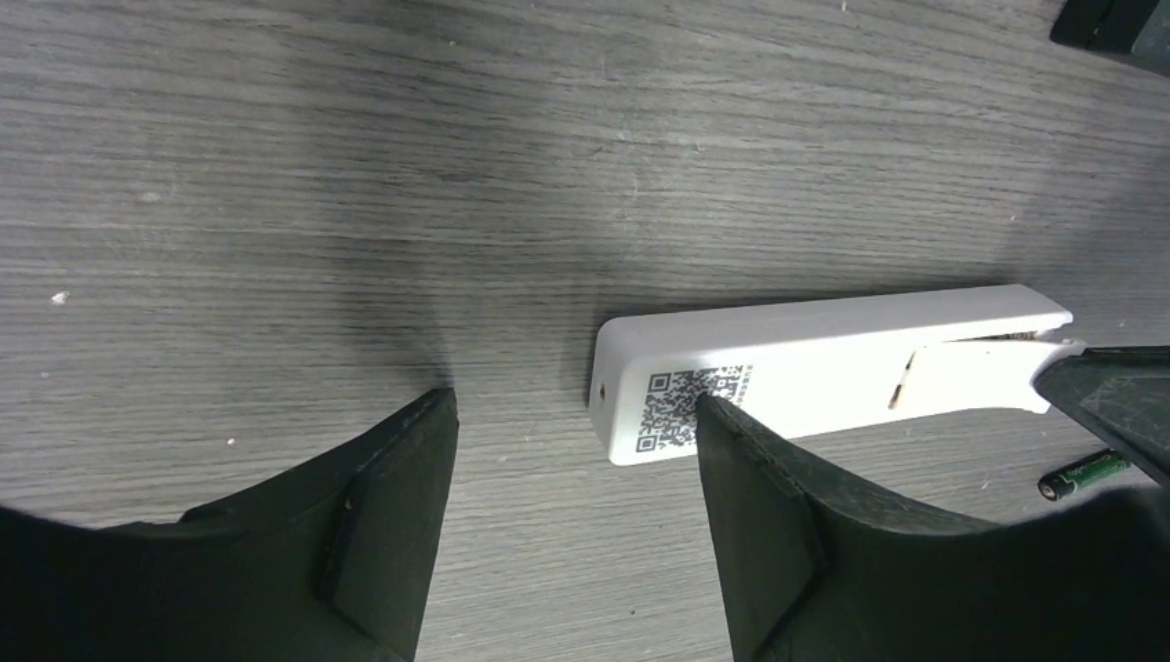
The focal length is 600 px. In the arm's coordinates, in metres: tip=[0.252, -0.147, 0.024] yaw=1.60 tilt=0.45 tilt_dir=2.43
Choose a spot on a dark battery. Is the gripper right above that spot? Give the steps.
Dark battery: pixel (1094, 468)
Where the gripper would land: (558, 378)
Gap right in the picture ~ 0.260 m
Gap up in the picture ~ -0.107 m
Picture right, in the arm's axes = (cos(yaw), sin(yaw)) = (cos(1.60), sin(1.60)) = (-0.029, 1.000)
Picture up, in the arm's axes = (-sin(yaw), cos(yaw)) = (-1.000, -0.029)
Move = gap right * picture right + gap up * picture up = 0.260 * (-0.029, 1.000) + (-0.107) * (-1.000, -0.029) = (0.099, 0.263) m
Target = tip + move = (0.252, -0.147) + (0.099, 0.263) = (0.351, 0.116) m
Length of the move = sqrt(0.099**2 + 0.263**2) = 0.281 m
Lined up (within 0.02 m)? 0.281 >= 0.02, so no
